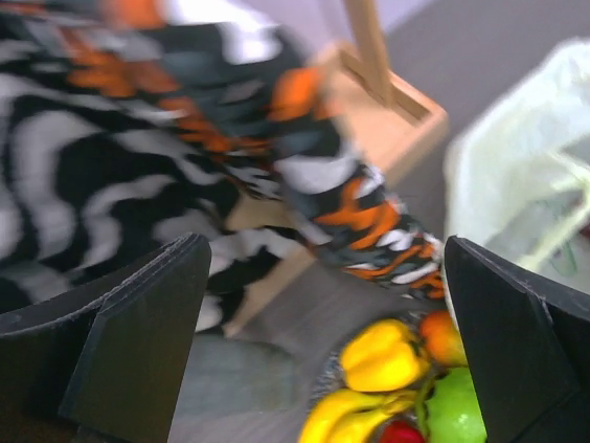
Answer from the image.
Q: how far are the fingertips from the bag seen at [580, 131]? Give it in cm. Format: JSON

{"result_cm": 35.4}

